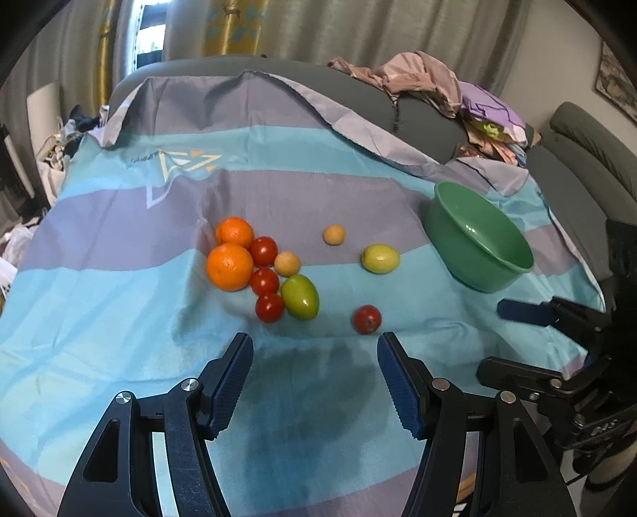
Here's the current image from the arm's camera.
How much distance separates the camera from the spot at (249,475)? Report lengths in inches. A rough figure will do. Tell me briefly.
About 5 inches.

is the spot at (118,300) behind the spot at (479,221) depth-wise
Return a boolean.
False

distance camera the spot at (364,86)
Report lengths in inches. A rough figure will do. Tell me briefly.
20 inches.

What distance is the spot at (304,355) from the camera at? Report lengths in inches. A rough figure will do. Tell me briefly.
It's about 7 inches away.

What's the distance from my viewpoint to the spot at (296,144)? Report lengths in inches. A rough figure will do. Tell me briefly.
Roughly 19 inches.

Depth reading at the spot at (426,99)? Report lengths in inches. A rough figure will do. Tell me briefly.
The camera is 21 inches from the spot at (426,99).

